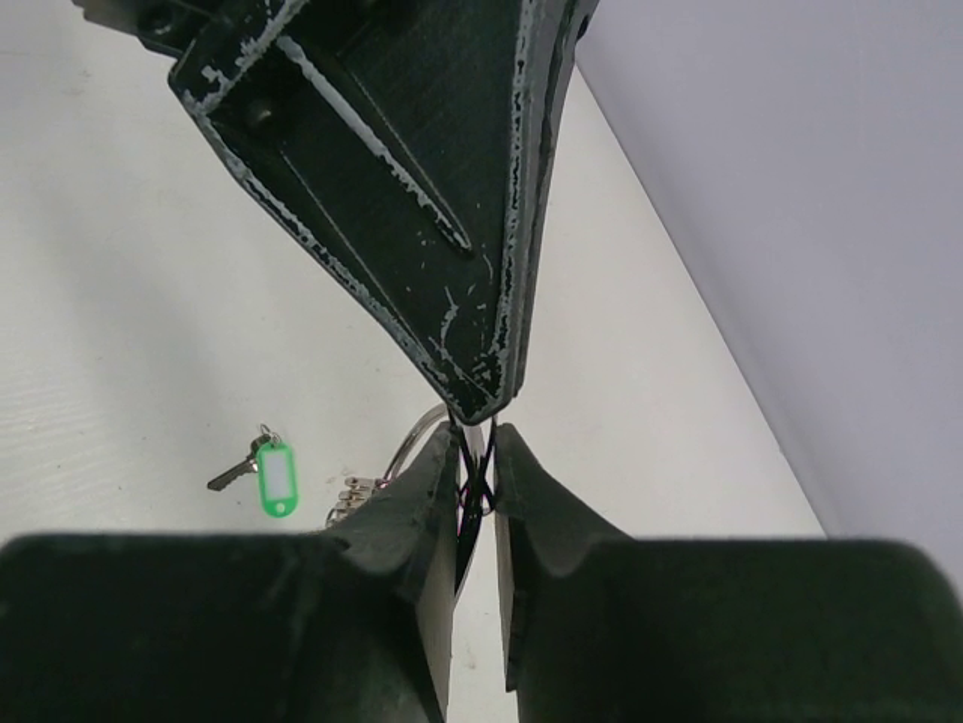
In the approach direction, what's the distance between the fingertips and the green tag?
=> Around 11 centimeters
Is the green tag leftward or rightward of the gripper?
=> Left
